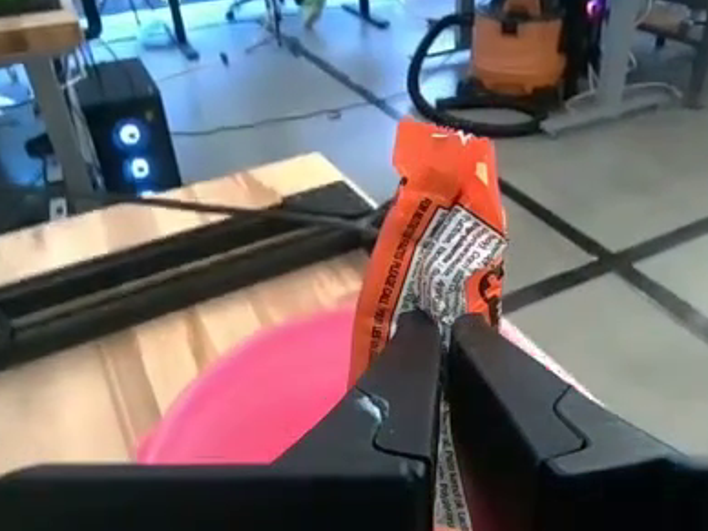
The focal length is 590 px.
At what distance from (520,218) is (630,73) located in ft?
5.110

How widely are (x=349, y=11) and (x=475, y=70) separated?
6.677ft

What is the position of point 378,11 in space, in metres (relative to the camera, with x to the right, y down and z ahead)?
(0.194, -1.945, 4.479)

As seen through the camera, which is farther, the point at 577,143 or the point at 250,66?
the point at 250,66

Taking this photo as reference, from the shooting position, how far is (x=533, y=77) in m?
2.731

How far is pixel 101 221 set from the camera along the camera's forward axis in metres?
0.553

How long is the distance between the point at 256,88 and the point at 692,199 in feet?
7.327

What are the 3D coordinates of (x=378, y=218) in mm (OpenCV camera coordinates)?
(21, -39, 481)

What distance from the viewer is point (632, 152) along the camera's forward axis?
7.914 feet

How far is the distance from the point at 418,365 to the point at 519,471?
21 mm

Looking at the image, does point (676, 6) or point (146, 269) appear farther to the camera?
point (676, 6)

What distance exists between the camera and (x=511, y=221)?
2.038 m

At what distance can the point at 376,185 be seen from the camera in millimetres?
2266

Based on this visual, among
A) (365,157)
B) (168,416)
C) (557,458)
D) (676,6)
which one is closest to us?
(557,458)

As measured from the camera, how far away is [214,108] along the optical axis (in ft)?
9.883

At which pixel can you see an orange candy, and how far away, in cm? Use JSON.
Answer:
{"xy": [435, 274], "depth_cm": 10.8}

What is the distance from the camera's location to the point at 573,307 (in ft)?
5.423

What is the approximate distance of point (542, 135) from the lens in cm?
258.1
